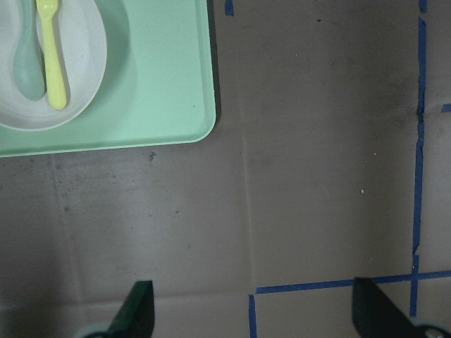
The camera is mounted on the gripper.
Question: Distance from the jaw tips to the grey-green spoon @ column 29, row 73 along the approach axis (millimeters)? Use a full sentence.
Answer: The remaining forward travel before the fingers are even with the grey-green spoon @ column 29, row 73 is 257 mm.

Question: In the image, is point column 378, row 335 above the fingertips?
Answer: No.

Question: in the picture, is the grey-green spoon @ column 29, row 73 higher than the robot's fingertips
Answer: Yes.

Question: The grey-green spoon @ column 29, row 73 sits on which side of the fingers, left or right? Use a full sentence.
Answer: Relative to the gripper, the grey-green spoon @ column 29, row 73 is on the left.

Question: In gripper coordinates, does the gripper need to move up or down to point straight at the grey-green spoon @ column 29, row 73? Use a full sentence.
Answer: For pointing at the grey-green spoon @ column 29, row 73, the required vertical shift in the gripper's frame is up.

